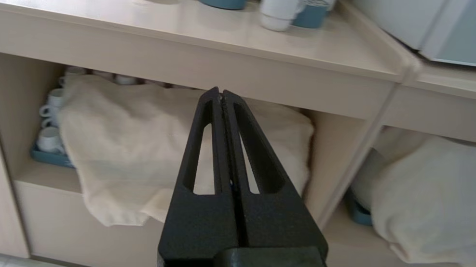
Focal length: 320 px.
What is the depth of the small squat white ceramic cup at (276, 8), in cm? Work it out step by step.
Physical size ~ 7.4 cm
Endpoints: (261, 4), (296, 15)
Apparent size = sqrt((296 - 261)**2 + (15 - 4)**2) = 37 px
Distance from the camera = focal length * physical size / apparent size = 320 * 7.4 / 37 = 64.0 cm
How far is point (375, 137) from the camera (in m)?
0.635
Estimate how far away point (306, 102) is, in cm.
61.3
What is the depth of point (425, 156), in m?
0.758
